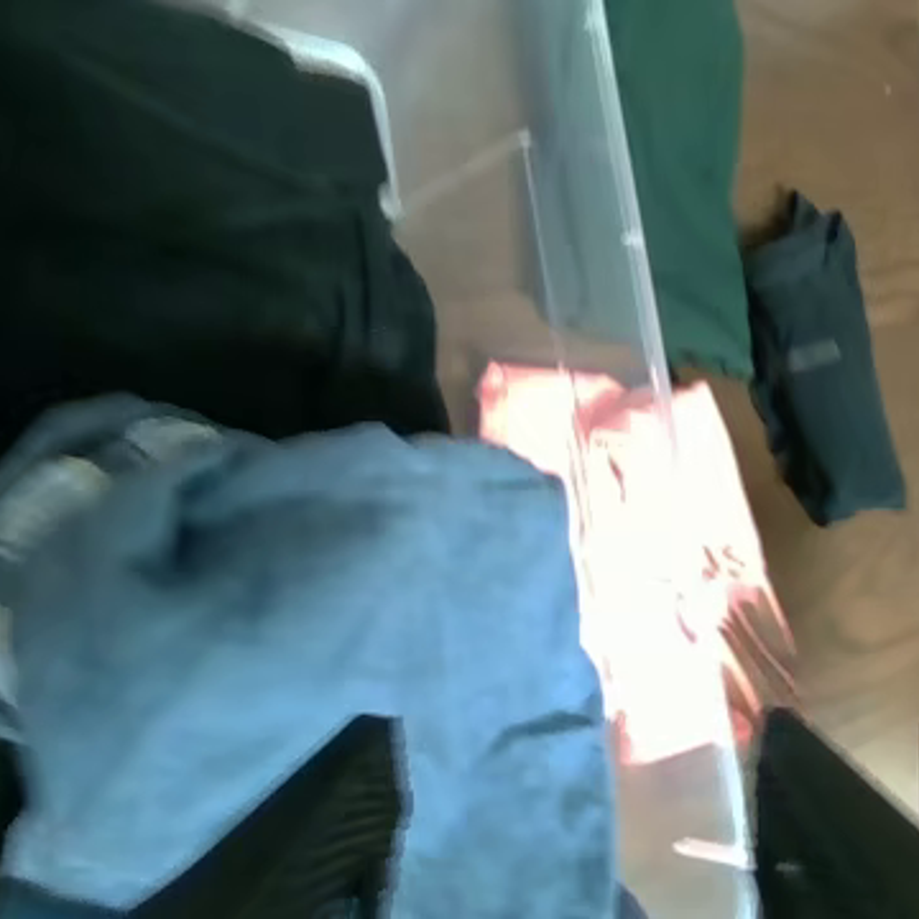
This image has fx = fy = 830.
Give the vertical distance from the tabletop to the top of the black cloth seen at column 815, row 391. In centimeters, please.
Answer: 4.4 cm
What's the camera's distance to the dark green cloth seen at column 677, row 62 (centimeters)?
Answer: 46.8 cm
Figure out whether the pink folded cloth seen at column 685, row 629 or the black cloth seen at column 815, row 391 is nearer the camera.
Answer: the pink folded cloth
